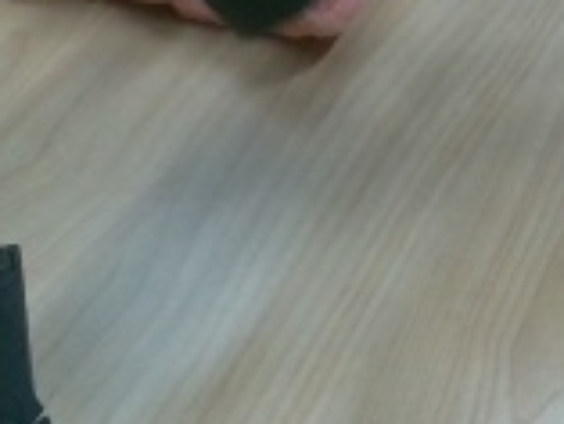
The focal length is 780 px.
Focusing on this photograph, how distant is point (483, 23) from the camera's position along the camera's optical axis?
0.327m

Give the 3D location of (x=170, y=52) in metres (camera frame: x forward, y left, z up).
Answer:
(0.306, 0.043, 0.061)

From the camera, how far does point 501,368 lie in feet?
0.750

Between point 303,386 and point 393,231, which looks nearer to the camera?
point 303,386

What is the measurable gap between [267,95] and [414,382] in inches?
4.89

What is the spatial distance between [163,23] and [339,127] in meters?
0.087

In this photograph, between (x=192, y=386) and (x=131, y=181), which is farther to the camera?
(x=131, y=181)

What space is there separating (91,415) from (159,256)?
56mm

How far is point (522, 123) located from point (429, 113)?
0.115 feet

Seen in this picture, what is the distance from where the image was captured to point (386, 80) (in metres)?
0.303

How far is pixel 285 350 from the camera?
0.229 metres

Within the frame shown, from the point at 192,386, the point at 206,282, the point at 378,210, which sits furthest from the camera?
the point at 378,210

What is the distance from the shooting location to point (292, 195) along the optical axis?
0.869ft

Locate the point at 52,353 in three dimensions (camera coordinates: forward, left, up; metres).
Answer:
(0.224, 0.067, -0.041)

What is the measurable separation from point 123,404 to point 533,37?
0.221m

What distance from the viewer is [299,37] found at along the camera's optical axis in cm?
31.5

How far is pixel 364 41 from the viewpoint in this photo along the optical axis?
31.6 cm

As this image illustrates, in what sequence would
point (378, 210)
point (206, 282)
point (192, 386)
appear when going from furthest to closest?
point (378, 210)
point (206, 282)
point (192, 386)

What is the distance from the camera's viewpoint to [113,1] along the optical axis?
1.059ft

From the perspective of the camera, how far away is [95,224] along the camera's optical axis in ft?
0.831

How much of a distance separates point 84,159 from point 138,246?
42 mm

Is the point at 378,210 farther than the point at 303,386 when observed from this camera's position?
Yes

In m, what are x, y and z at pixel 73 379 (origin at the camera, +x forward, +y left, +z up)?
(0.219, 0.059, -0.048)
